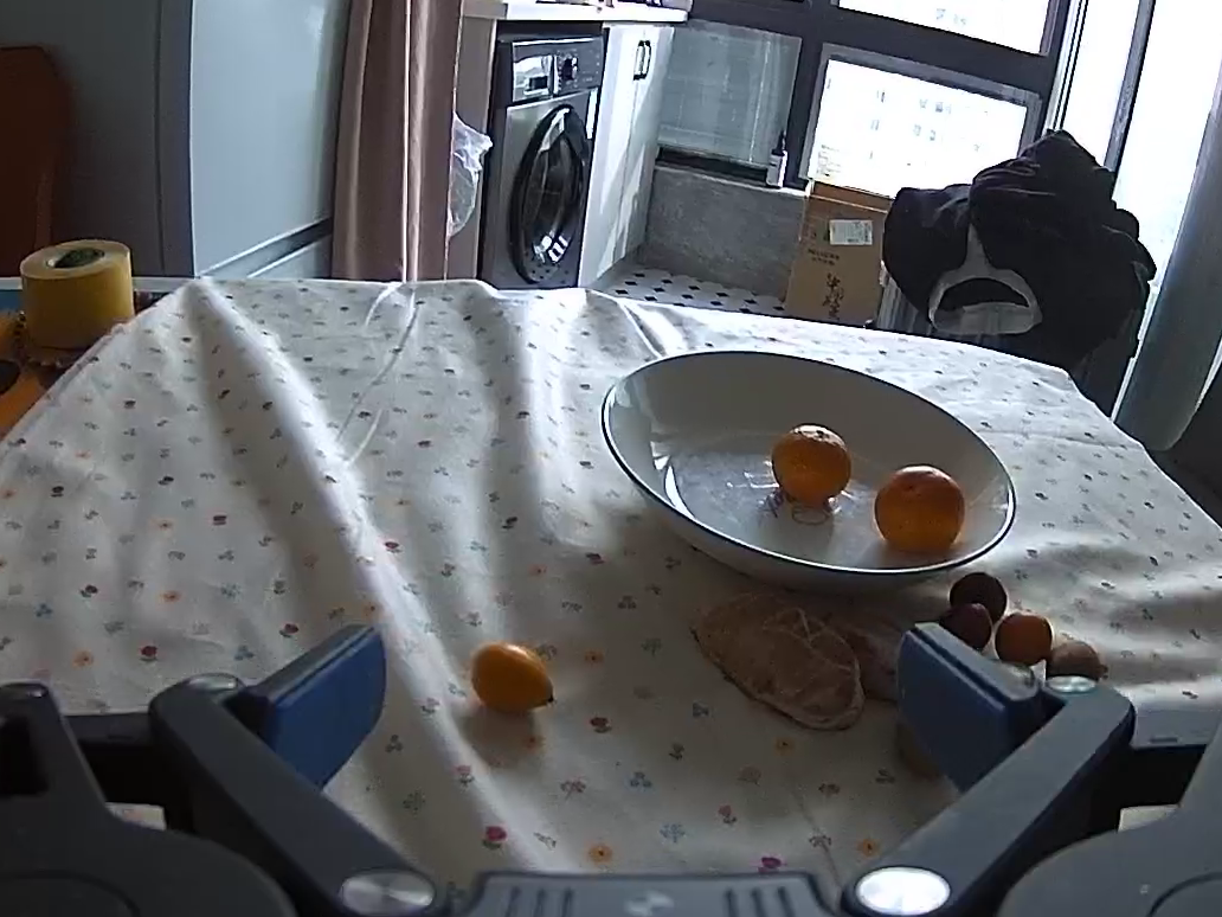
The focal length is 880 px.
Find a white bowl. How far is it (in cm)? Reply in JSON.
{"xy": [656, 406], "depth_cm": 45.7}
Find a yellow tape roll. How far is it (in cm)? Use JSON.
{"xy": [78, 294], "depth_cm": 47.1}
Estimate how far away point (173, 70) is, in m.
0.87
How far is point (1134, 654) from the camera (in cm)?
36.1
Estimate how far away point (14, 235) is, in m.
0.85
